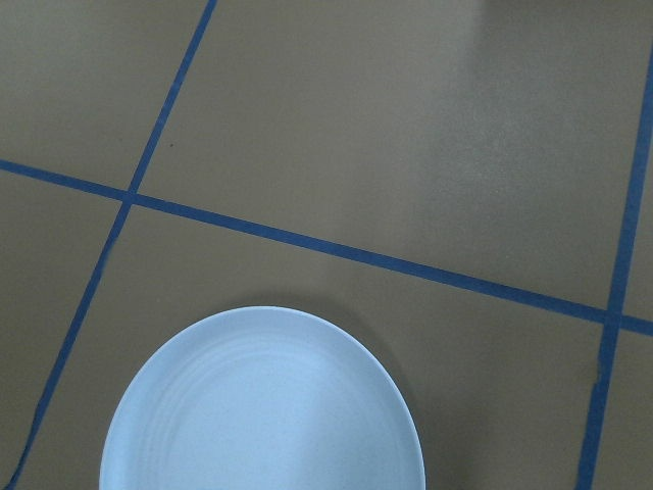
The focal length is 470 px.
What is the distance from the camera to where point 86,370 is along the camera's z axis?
38.8 centimetres

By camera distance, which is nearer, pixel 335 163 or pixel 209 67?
pixel 335 163

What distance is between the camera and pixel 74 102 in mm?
464

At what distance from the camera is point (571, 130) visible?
368 millimetres

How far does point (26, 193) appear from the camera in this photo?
1.462ft

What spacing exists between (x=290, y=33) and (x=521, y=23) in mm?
204

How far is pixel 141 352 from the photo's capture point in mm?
384

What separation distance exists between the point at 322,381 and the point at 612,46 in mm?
352

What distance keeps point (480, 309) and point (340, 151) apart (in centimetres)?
17.0

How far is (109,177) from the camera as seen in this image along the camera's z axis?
0.434m

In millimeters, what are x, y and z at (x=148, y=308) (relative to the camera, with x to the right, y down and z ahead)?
(-149, 54, 393)

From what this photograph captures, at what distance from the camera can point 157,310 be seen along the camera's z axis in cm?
39.1

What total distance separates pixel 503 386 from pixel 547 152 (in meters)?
0.181

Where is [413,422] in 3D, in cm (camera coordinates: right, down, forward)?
(6.1, 12.7, 33.6)

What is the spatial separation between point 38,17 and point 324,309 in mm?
449

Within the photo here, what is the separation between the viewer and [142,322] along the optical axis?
391 millimetres

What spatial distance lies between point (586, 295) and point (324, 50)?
0.975 feet

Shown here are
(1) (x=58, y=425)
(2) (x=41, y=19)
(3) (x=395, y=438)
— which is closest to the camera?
(3) (x=395, y=438)

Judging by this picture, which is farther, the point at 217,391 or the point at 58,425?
the point at 58,425

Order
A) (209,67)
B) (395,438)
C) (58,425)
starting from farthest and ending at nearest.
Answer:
(209,67) > (58,425) > (395,438)

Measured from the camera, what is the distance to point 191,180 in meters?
0.417

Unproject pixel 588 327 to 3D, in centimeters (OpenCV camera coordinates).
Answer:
(18.2, 5.9, 33.0)
